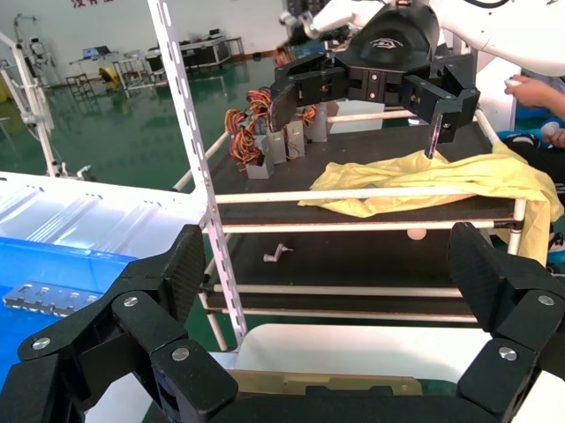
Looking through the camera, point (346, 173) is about 1330 millimeters away.
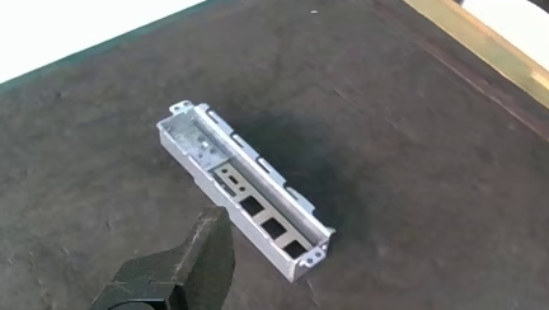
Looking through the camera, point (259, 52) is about 434 millimeters away.
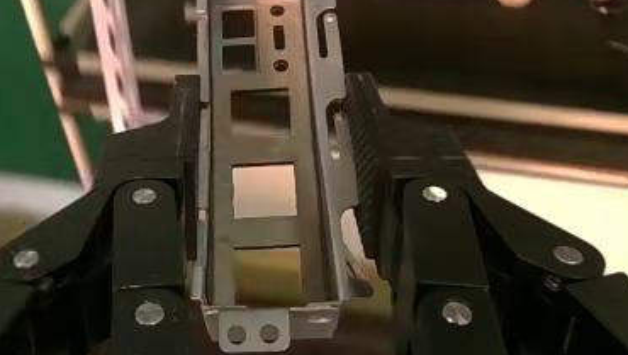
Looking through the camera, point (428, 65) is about 1355 millimeters away.
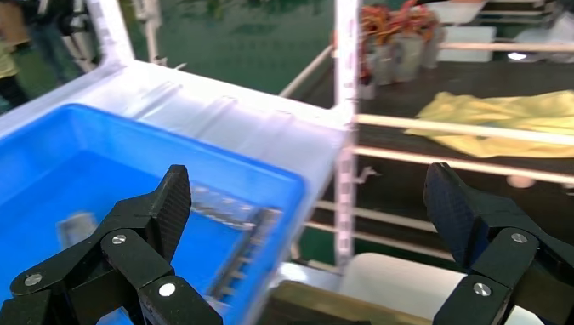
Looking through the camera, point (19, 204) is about 448 millimeters away.
